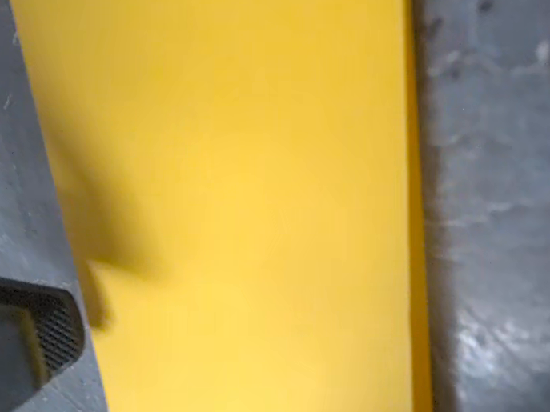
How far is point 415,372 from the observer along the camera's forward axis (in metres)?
0.07

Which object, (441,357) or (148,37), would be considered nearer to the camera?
(441,357)

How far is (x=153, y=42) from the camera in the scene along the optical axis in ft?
0.33

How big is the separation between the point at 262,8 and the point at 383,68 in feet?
0.07

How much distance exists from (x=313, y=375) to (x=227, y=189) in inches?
1.29

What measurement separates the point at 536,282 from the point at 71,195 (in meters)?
0.11

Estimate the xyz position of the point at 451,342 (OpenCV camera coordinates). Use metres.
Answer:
(0.025, 0.018, 0.072)

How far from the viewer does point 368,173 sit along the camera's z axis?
7.4 cm

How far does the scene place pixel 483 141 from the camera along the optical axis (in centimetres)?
6.3

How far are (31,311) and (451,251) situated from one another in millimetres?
97

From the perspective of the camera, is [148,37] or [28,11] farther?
[28,11]

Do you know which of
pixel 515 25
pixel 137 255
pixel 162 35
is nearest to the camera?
pixel 515 25

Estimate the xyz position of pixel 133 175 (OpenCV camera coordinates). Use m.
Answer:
(-0.027, -0.005, 0.116)

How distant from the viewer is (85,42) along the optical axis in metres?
0.12

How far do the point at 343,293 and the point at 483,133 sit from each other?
31mm

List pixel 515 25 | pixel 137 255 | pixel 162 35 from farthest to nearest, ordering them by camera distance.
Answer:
pixel 137 255 → pixel 162 35 → pixel 515 25

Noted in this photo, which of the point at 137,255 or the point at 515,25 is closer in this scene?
the point at 515,25

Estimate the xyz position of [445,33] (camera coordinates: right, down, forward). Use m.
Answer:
(0.020, -0.019, 0.065)

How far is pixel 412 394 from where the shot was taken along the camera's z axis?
0.08 m

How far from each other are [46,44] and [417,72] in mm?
92

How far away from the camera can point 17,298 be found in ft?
0.42

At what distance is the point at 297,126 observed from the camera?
0.08 m

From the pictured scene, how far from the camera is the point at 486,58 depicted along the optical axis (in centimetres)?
6.2
